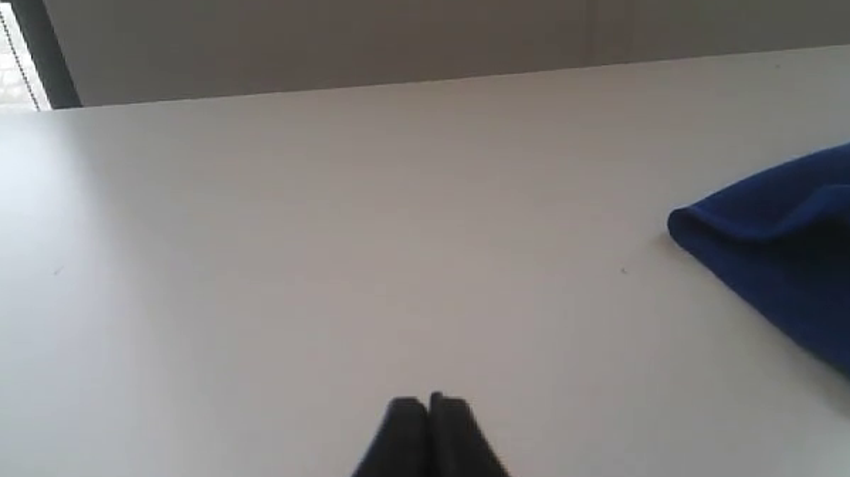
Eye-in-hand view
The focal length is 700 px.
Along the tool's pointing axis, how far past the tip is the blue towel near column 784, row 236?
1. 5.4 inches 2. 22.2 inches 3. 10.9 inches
3.
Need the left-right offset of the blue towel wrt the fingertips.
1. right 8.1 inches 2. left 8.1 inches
1.
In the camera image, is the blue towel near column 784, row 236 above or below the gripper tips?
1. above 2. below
1.
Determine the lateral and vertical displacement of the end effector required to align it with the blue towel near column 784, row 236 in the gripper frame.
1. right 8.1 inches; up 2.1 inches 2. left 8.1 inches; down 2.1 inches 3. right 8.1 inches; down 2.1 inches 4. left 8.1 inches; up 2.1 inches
3.
